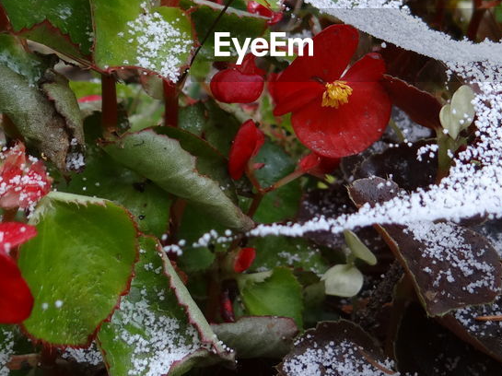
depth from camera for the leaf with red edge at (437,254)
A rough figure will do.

21 cm

